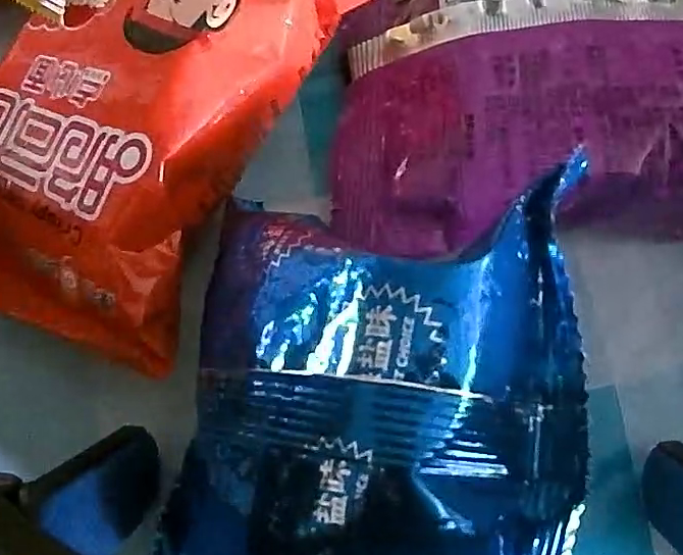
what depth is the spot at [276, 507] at Roughly 10.9 centimetres.
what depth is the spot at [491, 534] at Roughly 10.6 centimetres.
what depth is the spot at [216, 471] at Roughly 11.3 centimetres.
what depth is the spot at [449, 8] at Roughly 16.0 centimetres.
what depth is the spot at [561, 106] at Roughly 14.3 centimetres.
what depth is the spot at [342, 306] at Roughly 11.5 centimetres.
